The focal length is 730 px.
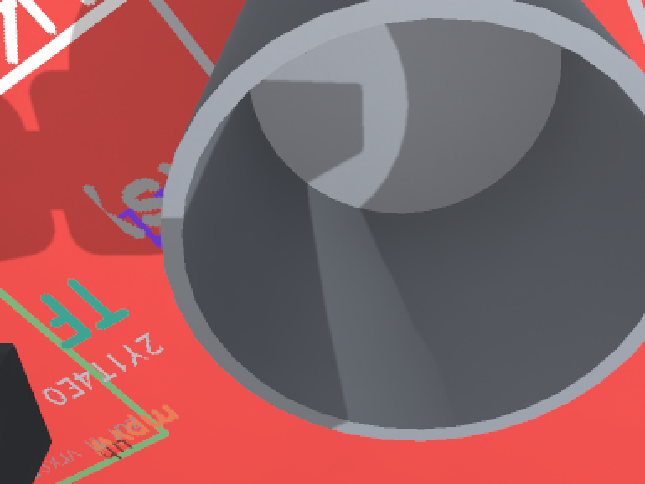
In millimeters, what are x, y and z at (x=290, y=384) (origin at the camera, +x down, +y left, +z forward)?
(24, 5, 123)

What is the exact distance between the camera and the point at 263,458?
0.795 feet

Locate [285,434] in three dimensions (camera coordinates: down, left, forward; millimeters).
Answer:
(63, 12, 235)

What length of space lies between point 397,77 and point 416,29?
0.037ft

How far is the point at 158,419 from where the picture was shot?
9.21 inches

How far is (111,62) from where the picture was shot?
17.0 cm

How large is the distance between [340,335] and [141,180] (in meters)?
0.075

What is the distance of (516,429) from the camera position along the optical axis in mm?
230

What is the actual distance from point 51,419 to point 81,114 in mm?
109

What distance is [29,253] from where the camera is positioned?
0.200 m

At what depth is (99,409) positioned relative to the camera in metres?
0.232

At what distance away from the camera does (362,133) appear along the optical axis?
0.562ft

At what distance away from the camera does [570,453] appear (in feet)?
0.772

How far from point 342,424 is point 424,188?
0.243ft
